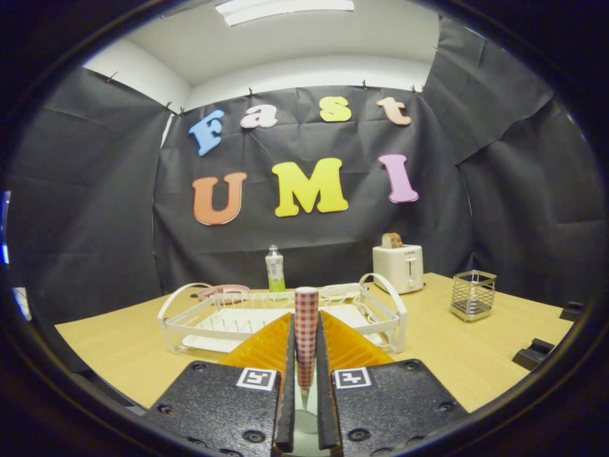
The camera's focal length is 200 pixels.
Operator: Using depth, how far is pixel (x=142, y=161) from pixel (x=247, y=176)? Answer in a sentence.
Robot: Pixel (x=247, y=176) lies at a distance from pixel (x=142, y=161) of about 68.8 cm.
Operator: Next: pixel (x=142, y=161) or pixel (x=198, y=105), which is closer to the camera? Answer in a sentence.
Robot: Between pixel (x=142, y=161) and pixel (x=198, y=105), the lens is nearest to pixel (x=142, y=161).
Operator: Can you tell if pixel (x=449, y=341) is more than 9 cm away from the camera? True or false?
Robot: True.
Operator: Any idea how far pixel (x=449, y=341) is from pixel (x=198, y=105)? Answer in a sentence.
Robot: The real-world distance between pixel (x=449, y=341) and pixel (x=198, y=105) is approximately 184.7 cm.
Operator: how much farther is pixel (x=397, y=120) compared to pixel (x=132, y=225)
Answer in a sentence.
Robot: Measured from the camera, pixel (x=397, y=120) sits behind pixel (x=132, y=225) by 20.2 cm.
